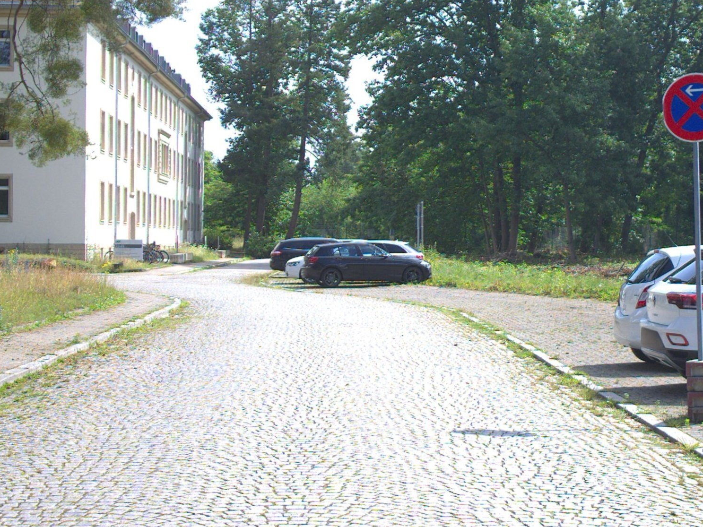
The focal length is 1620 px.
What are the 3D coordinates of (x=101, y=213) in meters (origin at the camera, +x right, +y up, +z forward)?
(-11.81, 2.34, 76.79)

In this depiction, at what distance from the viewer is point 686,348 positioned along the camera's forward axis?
626 inches

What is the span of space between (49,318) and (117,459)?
49.9ft

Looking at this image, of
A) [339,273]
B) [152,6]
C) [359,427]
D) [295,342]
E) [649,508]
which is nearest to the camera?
[649,508]

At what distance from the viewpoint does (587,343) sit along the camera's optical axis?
24.2 metres

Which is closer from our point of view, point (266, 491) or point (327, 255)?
point (266, 491)

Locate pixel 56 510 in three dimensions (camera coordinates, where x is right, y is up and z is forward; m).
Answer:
(-1.66, -1.38, 9.16)

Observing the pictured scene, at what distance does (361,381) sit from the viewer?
677 inches

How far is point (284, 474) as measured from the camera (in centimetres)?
1044

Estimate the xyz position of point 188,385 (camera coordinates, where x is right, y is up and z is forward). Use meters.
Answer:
(-1.66, -1.24, 16.62)

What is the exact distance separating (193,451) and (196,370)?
7.08m

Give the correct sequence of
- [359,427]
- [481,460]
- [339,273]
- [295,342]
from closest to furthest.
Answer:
1. [481,460]
2. [359,427]
3. [295,342]
4. [339,273]

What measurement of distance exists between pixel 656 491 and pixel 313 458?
236 centimetres

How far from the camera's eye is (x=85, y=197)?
7662cm

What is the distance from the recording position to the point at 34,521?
8.82 meters

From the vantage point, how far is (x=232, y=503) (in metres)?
9.38

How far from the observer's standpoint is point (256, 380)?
17.1 metres

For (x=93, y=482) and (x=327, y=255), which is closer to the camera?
(x=93, y=482)

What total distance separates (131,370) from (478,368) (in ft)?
13.5

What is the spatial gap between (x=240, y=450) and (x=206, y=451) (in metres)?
0.24

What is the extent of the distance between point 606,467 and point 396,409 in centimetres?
361

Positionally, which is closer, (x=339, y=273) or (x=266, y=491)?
(x=266, y=491)

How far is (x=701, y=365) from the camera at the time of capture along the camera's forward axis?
51.8ft
